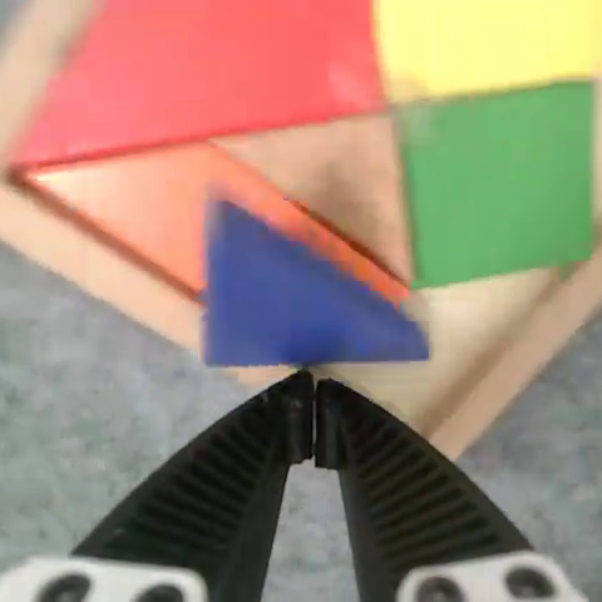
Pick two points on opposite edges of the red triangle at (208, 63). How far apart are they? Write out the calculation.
Real size ~ 5.8 cm
Edge pixels: (49, 86), (372, 40)
Apparent size = sqrt((372 - 49)**2 + (86 - 40)**2) = 326 px
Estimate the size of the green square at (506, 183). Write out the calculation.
Real size ~ 3.7 cm
Edge pixels: (408, 193), (591, 175)
Apparent size = sqrt((591 - 408)**2 + (193 - 175)**2) = 184 px
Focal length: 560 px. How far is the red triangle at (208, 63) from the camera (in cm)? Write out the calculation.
Depth = focal length * real size / apparent size = 560 * 5.8 / 326 = 10.0 cm
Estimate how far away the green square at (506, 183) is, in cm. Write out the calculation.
Depth = focal length * real size / apparent size = 560 * 3.7 / 184 = 11.3 cm
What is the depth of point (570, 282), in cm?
12.1
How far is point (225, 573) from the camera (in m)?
0.08
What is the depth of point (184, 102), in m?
0.10
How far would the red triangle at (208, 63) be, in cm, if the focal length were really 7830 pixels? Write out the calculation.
Depth = focal length * real size / apparent size = 7830 * 5.8 / 326 = 139.3 cm
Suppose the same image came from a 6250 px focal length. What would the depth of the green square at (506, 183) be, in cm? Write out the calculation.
Depth = focal length * real size / apparent size = 6250 * 3.7 / 184 = 125.7 cm
